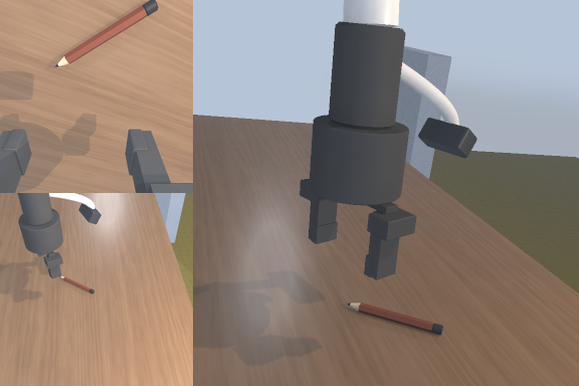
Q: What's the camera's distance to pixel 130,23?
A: about 15.6 cm
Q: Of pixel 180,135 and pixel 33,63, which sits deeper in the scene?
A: pixel 180,135
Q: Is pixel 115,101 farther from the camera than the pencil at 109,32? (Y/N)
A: Y
